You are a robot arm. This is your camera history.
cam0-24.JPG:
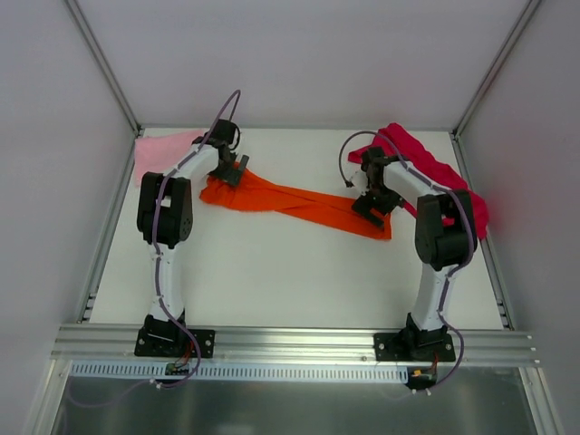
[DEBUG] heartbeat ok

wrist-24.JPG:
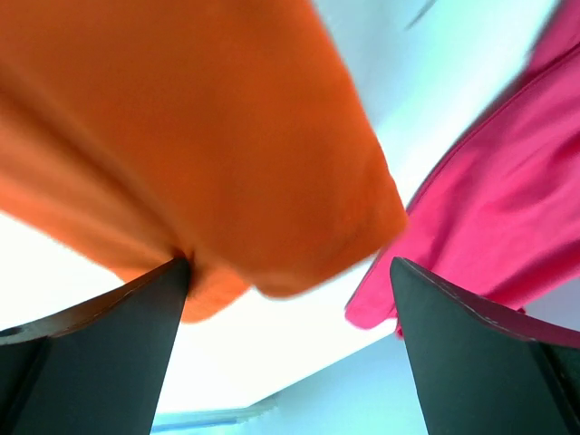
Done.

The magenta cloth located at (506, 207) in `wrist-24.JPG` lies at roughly 19.2 centimetres from the camera.
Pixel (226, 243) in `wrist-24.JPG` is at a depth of 13.6 centimetres.
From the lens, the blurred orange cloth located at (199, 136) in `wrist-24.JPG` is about 11.6 centimetres away.
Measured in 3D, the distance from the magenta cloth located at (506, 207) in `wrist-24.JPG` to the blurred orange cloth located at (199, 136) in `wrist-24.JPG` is 16.8 centimetres.
